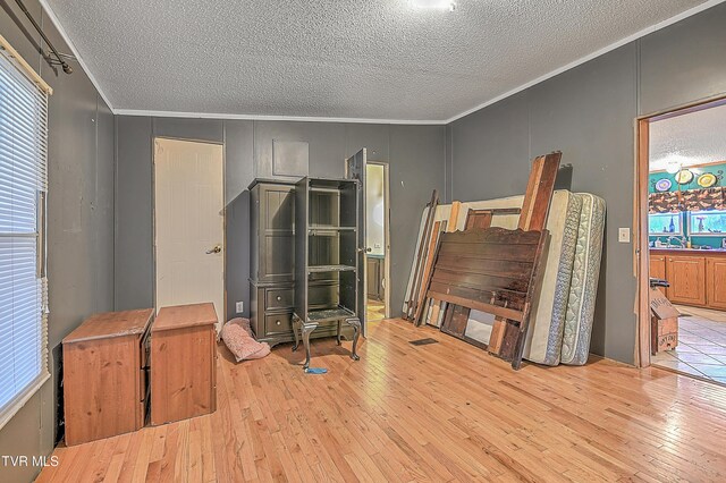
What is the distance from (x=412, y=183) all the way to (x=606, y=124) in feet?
7.61

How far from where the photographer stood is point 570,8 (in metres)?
2.45

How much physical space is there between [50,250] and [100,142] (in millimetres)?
1629

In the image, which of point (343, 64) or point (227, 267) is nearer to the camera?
point (343, 64)

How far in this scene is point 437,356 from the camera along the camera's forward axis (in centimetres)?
337

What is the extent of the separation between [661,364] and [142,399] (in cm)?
413

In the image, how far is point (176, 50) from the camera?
2.80 meters

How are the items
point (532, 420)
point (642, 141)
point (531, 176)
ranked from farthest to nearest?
1. point (531, 176)
2. point (642, 141)
3. point (532, 420)

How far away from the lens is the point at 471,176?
4664 mm

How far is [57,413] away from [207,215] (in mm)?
2405

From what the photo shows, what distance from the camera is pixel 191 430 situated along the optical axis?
2133 millimetres

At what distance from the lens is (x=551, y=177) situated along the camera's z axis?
334 centimetres

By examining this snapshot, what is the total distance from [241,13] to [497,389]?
3251mm

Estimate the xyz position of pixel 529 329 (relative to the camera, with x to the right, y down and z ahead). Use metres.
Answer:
(1.51, 0.80, 3.18)

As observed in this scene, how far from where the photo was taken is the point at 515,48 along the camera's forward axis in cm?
297

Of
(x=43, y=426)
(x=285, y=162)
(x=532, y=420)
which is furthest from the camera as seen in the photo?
(x=285, y=162)

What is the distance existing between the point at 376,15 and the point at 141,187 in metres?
3.08

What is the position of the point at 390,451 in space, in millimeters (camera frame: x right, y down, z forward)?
(150, 1137, 1896)

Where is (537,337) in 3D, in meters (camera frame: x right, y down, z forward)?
(1.55, 0.85, 3.13)

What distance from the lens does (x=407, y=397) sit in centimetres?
253

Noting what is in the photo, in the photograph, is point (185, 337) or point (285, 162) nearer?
point (185, 337)

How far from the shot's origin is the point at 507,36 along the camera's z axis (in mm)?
2770

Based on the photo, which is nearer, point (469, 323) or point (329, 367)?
point (329, 367)
